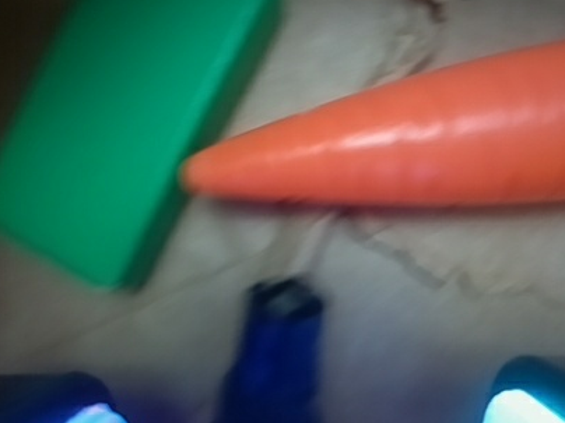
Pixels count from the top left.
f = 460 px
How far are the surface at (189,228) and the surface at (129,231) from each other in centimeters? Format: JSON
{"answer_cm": 1.5}
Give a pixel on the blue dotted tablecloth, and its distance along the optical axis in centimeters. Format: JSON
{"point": null, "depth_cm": null}
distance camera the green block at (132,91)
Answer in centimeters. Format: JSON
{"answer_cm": 7.7}
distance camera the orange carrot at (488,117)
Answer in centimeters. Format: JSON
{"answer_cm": 6.6}
